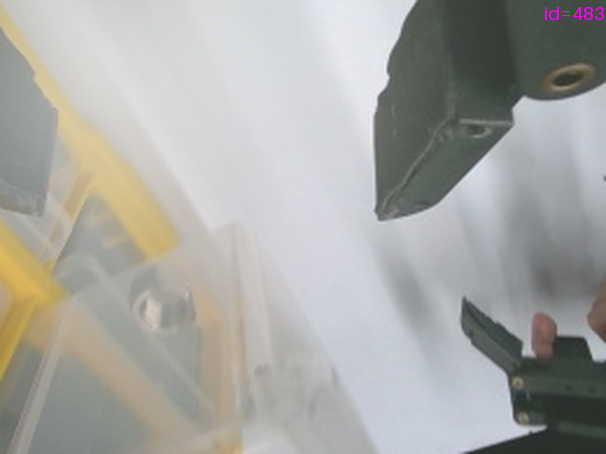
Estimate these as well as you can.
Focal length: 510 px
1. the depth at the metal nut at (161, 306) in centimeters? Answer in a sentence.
That's 14.1 cm.
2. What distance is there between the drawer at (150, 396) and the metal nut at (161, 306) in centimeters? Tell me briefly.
Looks like 3.2 cm.
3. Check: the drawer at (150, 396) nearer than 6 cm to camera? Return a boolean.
false
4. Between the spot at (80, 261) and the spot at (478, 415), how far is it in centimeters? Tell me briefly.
Best guess: 36.8 cm.
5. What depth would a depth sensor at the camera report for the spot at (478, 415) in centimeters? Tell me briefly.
Looks like 43.6 cm.
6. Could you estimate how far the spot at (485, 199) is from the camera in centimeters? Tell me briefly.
32.2 cm or so.
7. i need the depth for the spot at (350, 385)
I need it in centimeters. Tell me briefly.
39.9 cm from the camera.
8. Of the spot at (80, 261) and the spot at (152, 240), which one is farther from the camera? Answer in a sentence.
The spot at (152, 240) is further away.
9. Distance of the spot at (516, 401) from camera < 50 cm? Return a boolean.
true
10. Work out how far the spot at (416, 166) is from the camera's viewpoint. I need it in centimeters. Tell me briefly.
Depth: 8.1 cm.
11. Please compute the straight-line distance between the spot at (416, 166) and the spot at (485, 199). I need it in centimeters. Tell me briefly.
Around 25.9 cm.
